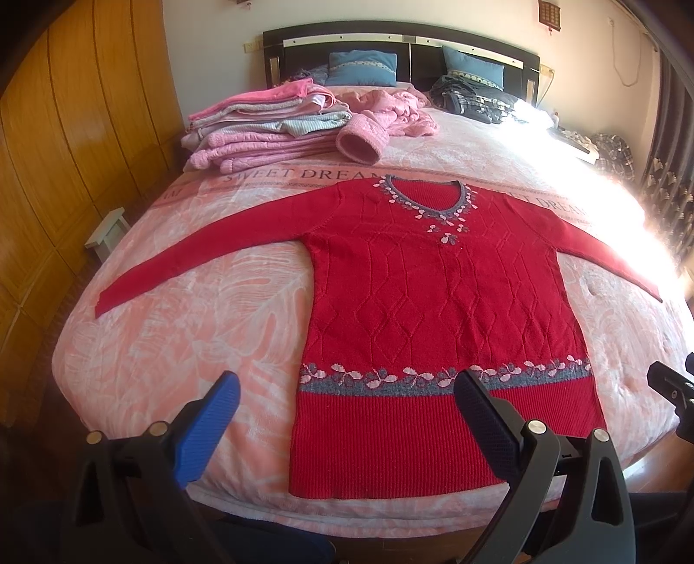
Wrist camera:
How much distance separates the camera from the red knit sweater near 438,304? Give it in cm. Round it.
Its depth is about 32 cm.
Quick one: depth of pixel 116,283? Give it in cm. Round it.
The depth is 37 cm.
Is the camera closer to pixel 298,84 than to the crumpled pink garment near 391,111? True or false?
True.
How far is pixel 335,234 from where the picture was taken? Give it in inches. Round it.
It's about 16 in away.
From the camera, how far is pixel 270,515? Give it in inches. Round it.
I'd estimate 8 in.
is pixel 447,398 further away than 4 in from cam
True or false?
True.
